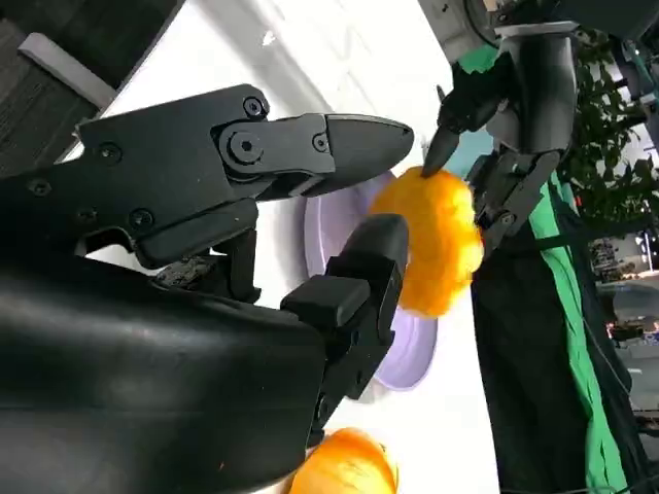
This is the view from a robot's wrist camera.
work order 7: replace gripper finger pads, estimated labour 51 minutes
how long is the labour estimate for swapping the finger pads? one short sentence the labour is estimated at 51 minutes.
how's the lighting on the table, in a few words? bright, a bit washed out
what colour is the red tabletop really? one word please white
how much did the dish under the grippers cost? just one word unknown
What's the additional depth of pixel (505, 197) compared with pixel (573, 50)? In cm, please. Estimated 3.3 centimeters.
